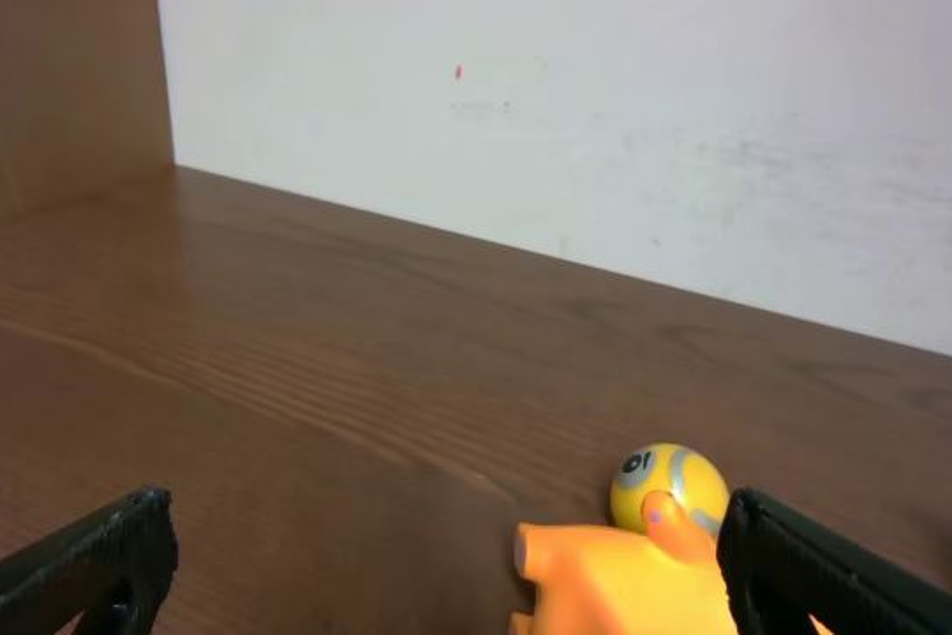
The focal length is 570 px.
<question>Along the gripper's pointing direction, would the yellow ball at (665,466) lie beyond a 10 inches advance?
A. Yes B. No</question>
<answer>B.</answer>
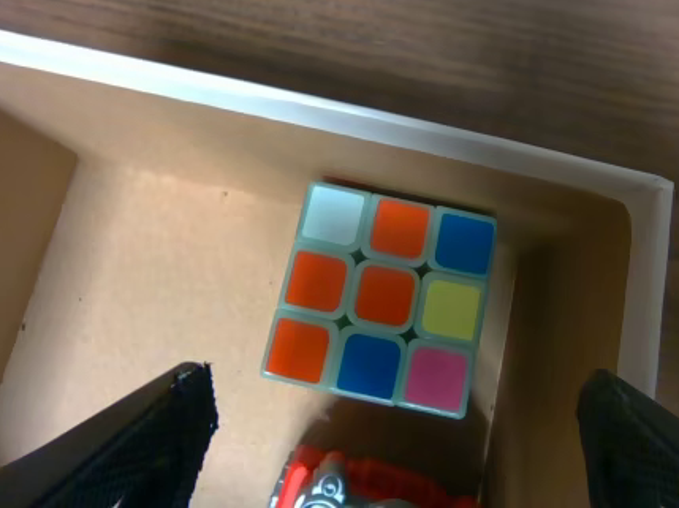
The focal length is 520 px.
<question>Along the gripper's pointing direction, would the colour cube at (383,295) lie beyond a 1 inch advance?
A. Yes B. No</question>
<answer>A.</answer>
